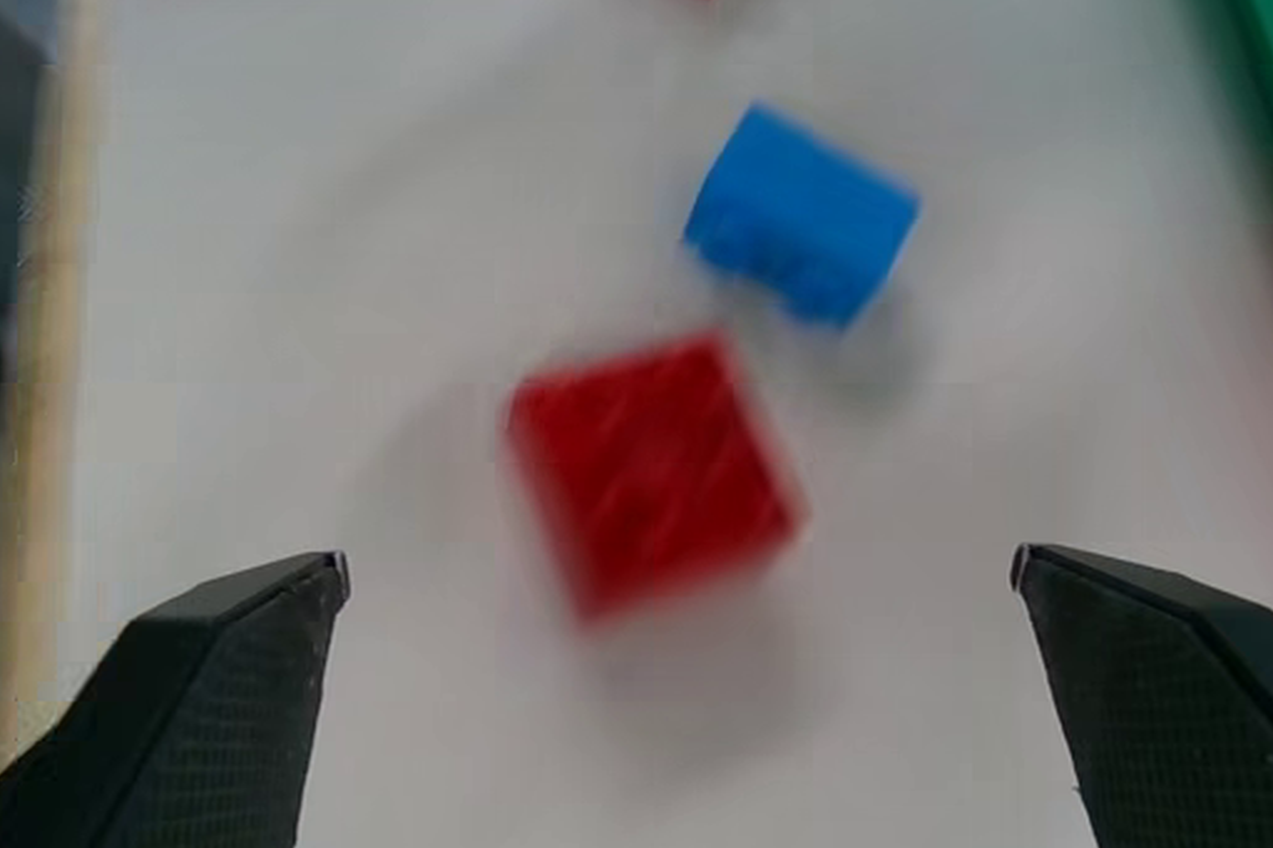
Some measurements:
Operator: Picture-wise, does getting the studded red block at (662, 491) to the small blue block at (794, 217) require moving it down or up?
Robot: up
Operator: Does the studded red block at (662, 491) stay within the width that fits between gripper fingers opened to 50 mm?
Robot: yep
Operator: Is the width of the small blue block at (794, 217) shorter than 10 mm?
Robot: nope
